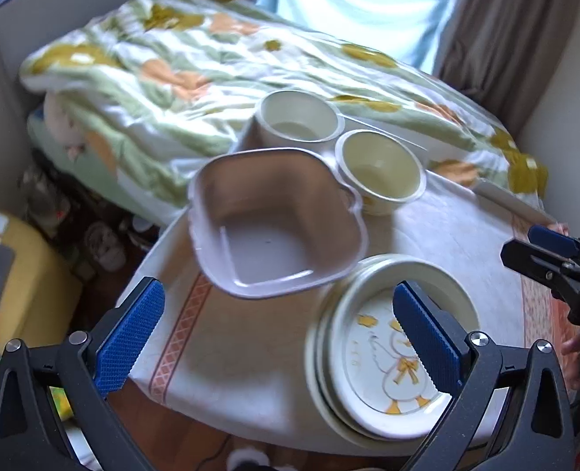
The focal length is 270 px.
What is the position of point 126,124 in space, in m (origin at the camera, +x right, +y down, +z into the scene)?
(-0.361, -0.235, 0.486)

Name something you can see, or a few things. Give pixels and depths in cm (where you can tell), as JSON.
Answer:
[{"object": "yellow box", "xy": [28, 269]}, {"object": "duck drawing", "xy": [390, 353], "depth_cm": 24.4}, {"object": "pink square bowl", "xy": [275, 220], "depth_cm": 30.4}]

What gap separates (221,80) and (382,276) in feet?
2.550

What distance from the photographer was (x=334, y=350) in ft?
0.677

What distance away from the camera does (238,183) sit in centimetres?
27.7

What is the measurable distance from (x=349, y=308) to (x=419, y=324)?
0.483 ft

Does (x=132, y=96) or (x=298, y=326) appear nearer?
(x=298, y=326)

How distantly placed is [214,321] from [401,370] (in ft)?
0.622

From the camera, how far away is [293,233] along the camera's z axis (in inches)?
11.83

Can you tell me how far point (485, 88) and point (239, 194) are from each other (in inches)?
58.68

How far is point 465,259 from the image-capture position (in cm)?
33.5

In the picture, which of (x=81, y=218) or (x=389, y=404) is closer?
(x=389, y=404)

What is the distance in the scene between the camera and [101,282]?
2.942ft

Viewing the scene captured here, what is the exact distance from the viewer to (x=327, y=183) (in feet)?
0.902

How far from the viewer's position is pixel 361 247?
0.232m

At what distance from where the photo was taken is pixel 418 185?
0.985ft

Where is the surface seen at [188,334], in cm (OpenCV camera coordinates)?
(-9.1, 9.3, 22.6)

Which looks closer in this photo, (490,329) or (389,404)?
(389,404)
